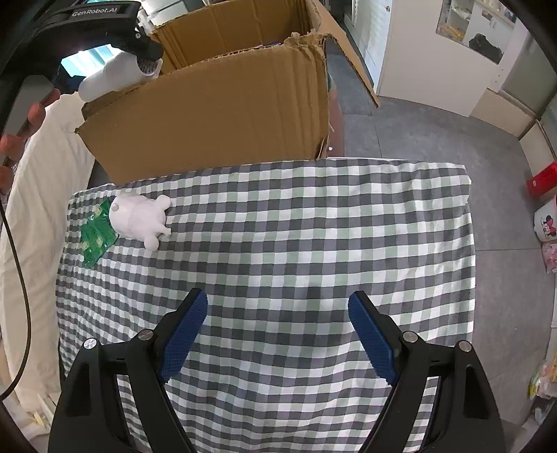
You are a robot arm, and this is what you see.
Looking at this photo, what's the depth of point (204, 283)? 18.3 centimeters.
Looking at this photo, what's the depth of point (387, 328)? 7.5 centimeters.
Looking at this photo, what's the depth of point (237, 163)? 21.4 centimeters.
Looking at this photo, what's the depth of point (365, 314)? 9.0 centimeters.
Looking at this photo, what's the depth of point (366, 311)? 9.0 centimeters.
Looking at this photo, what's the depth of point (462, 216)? 17.1 centimeters.
